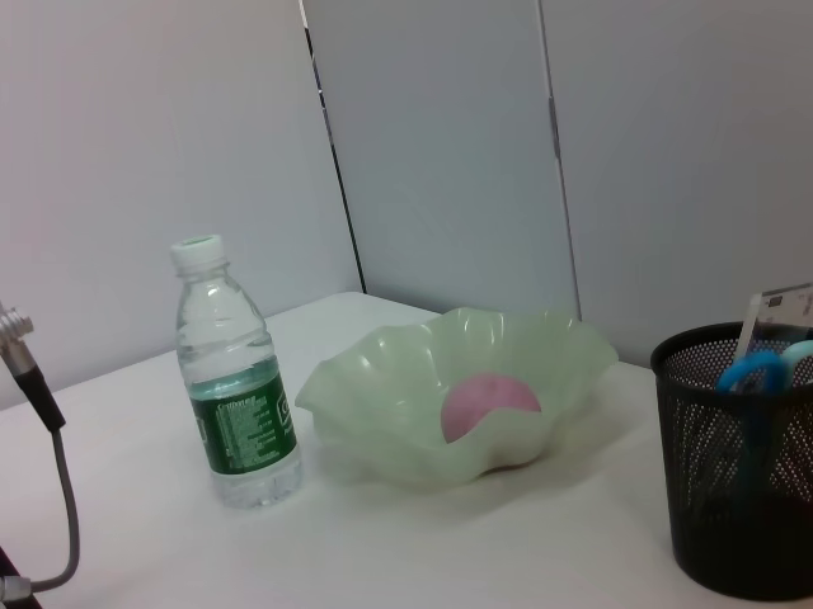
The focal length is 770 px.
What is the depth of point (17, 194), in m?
0.780
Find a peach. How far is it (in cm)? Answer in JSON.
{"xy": [490, 404], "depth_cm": 47.6}
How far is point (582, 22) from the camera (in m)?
0.552
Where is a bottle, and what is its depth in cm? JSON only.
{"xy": [235, 376], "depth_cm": 48.1}
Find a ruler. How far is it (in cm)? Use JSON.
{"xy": [779, 311], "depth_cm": 30.2}
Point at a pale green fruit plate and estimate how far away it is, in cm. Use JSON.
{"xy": [381, 392], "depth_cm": 58.9}
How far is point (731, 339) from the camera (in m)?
0.383
